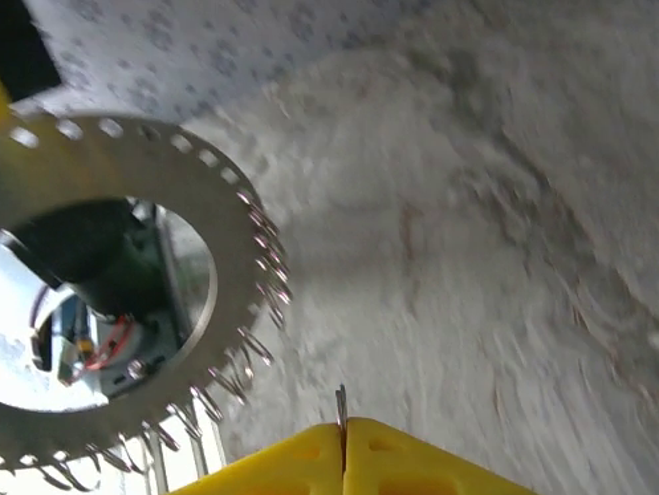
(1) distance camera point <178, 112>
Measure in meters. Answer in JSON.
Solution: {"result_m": 0.714}
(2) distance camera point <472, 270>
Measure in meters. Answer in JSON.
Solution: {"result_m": 0.397}
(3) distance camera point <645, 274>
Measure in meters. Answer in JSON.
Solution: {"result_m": 0.354}
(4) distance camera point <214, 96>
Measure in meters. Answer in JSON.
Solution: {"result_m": 0.717}
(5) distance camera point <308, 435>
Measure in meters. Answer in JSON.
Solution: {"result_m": 0.085}
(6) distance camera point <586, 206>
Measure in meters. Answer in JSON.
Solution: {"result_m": 0.405}
